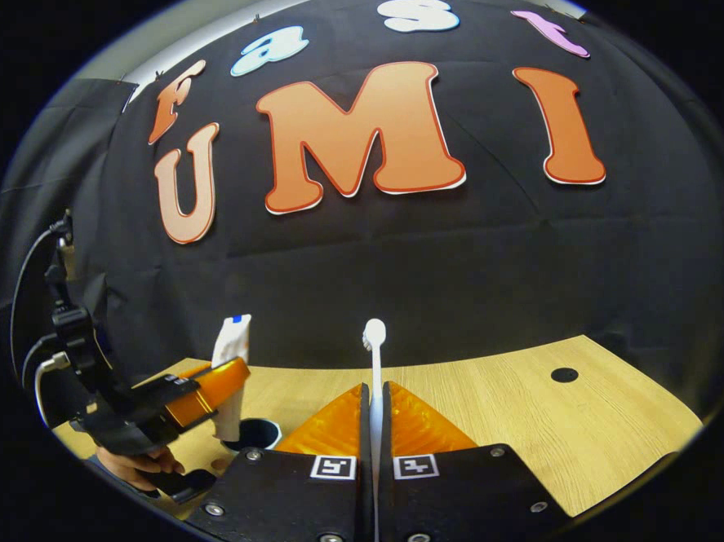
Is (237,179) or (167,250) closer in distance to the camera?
(237,179)

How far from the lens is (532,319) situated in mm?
391

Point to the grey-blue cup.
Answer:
[255, 434]

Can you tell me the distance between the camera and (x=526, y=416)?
23.6cm

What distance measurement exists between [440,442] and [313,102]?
54.1 centimetres

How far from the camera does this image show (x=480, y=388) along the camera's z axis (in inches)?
13.33

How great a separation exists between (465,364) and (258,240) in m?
0.483

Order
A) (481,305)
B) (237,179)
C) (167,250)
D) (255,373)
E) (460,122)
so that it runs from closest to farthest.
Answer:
(460,122)
(481,305)
(237,179)
(255,373)
(167,250)

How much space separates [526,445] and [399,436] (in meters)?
0.249

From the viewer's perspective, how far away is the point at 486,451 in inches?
2.30

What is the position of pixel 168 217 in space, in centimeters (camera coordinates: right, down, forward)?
(-53.6, -16.9, 56.2)

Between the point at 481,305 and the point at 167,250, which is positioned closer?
the point at 481,305

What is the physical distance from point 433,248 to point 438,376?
25.2cm

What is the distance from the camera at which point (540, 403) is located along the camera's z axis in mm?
251

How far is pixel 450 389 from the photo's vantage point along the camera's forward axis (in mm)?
360

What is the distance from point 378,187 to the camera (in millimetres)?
407

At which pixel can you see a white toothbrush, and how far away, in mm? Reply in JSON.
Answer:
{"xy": [373, 343], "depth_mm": 161}

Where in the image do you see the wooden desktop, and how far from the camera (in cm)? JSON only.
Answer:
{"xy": [499, 404], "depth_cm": 28.4}

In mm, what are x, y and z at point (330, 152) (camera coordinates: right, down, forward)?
(-56, -231, 407)

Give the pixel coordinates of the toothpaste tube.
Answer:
(229,342)

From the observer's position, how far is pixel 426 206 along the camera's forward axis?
39.7cm
